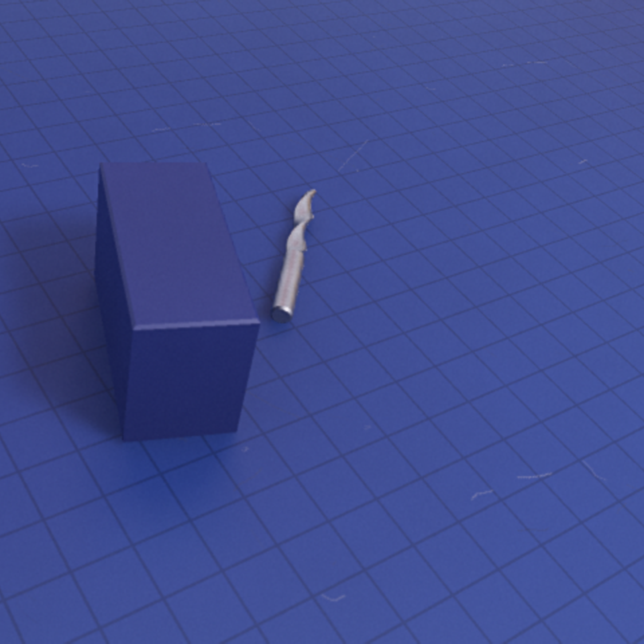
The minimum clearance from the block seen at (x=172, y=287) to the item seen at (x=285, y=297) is 0.025 m.
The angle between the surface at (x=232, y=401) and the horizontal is 90°.
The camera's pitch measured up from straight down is 48°.
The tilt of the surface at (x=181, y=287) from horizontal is 0°.
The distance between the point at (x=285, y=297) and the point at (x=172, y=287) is 0.081 m.
